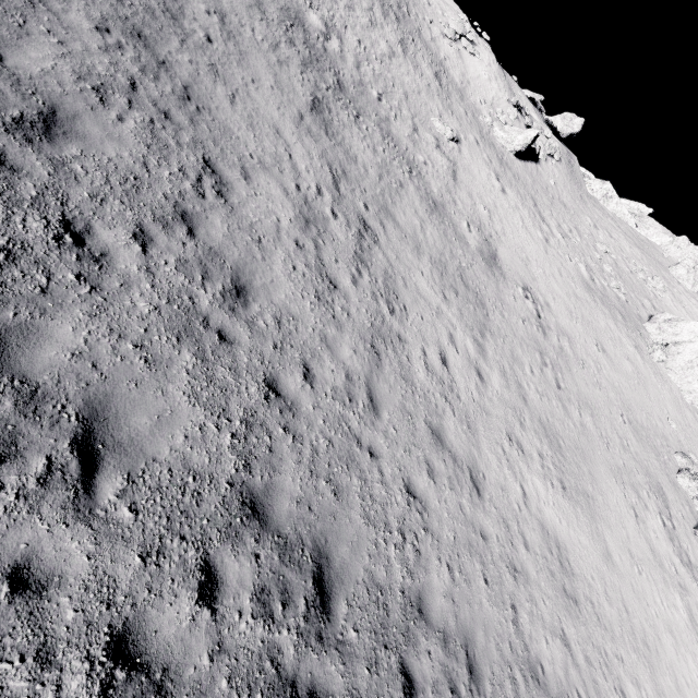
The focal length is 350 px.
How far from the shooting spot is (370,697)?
5.50 meters

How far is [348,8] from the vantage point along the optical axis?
20250 mm

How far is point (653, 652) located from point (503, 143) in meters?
32.5

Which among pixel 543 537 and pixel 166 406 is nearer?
pixel 166 406

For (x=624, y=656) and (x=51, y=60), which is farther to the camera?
(x=624, y=656)

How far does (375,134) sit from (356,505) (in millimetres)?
16732

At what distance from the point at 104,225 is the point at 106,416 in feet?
11.1

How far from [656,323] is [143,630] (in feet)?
108

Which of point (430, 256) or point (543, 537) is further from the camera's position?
point (430, 256)

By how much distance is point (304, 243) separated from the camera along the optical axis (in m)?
9.84

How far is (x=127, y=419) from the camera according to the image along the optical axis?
4902 mm

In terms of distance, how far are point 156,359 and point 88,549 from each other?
8.65 feet

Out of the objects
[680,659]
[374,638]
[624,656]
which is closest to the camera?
[374,638]

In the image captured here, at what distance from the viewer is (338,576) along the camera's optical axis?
19.9ft

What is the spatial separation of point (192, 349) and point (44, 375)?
2012mm

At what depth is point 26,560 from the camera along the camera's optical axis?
145 inches

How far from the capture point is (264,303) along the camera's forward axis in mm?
7758

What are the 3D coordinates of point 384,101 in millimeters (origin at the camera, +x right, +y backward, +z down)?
(1919, -18891, -13371)

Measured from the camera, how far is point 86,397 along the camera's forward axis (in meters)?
4.69

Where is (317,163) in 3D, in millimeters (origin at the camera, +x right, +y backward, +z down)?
(-1106, -12422, -6619)

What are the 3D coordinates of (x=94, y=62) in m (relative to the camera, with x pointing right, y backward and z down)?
(-5.42, -7.43, -6.09)

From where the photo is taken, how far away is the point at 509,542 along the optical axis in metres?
9.73

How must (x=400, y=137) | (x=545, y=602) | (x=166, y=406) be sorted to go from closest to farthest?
1. (x=166, y=406)
2. (x=545, y=602)
3. (x=400, y=137)
